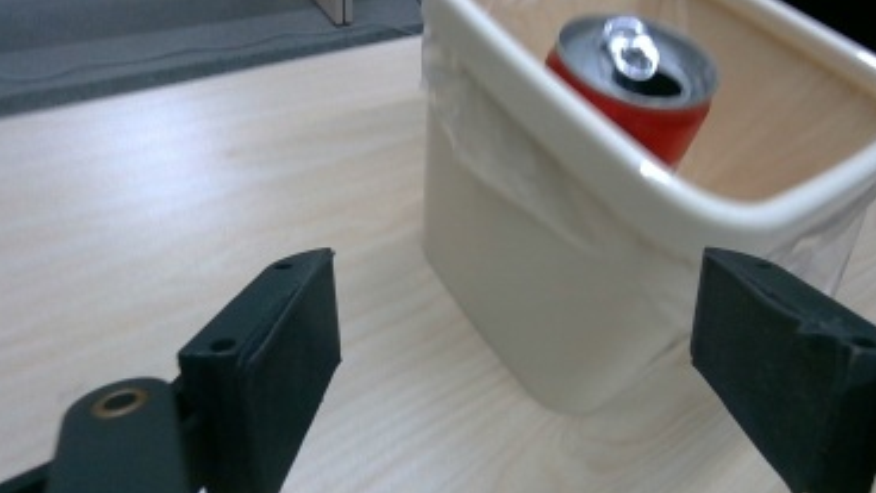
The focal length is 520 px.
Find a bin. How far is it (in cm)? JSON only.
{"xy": [572, 227], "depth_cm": 17.0}
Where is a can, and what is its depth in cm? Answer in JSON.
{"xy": [632, 63], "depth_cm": 16.8}
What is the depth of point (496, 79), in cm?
16.8
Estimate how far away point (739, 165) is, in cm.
27.2
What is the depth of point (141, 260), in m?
0.27
